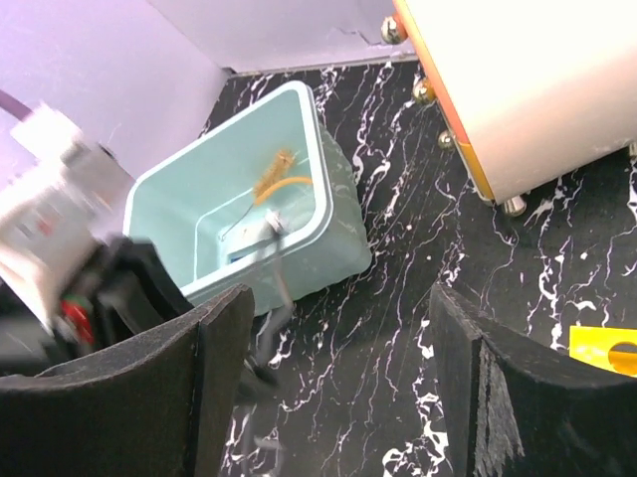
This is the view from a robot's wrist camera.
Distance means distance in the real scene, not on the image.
The spot at pixel 193,365 and the spot at pixel 174,423: distance? 1.3 centimeters
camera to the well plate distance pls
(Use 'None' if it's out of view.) None
Point to the bin. (Use 'None' if it's out of view.) 233,215
Point to the drum. (Use 'None' if it's out of view.) 575,79
Which is the closer of the two, the spot at pixel 342,365 or the spot at pixel 581,233? the spot at pixel 581,233
Give the pixel coordinates of the brown brush. (Use 'None' if it's out of view.) 277,174
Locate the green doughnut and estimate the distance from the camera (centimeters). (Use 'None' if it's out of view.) None
